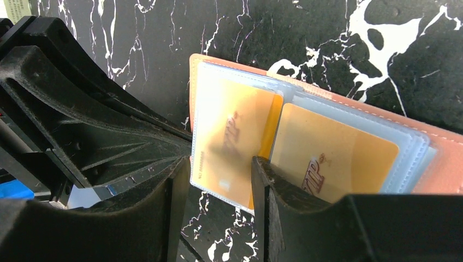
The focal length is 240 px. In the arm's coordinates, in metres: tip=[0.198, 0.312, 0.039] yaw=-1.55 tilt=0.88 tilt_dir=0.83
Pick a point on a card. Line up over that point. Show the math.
Card: pixel (333, 159)
Going straight down, the gripper lands at: (232, 155)
Offset right in the picture ≈ 0.063 m
Offset up in the picture ≈ 0.016 m
Picture right, in the arm's axes = (cos(yaw), sin(yaw)) = (cos(-1.55), sin(-1.55)) = (0.021, -1.000)
Picture up, in the arm's axes = (-sin(yaw), cos(yaw)) = (1.000, 0.021)
Move = offset right × picture right + offset up × picture up = 0.063 × (0.021, -1.000) + 0.016 × (1.000, 0.021) = (0.017, -0.063) m
Goal = tip + move = (0.198, 0.312) + (0.017, -0.063) = (0.215, 0.249) m
Length of the move = √(0.017² + (-0.063)²) = 0.065 m
Already lined up (within 0.02 m)? 0.065 ≥ 0.02, so no
